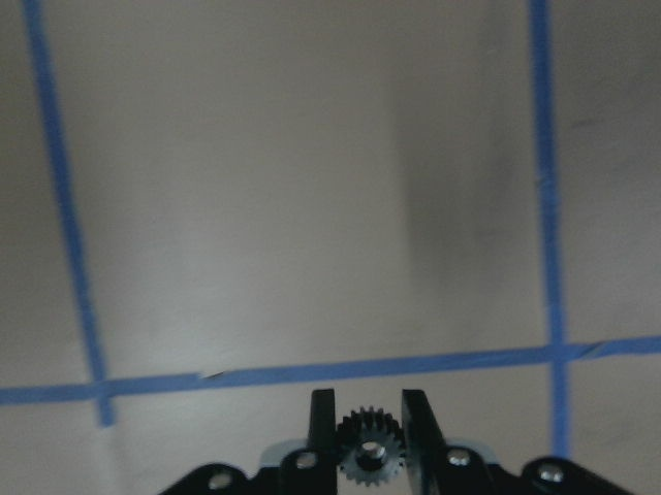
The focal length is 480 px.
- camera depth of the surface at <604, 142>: 239 millimetres
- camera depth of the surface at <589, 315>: 252 millimetres
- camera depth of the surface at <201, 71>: 235 millimetres
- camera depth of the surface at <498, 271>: 249 millimetres
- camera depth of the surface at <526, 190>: 243 millimetres
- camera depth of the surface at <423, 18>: 230 millimetres
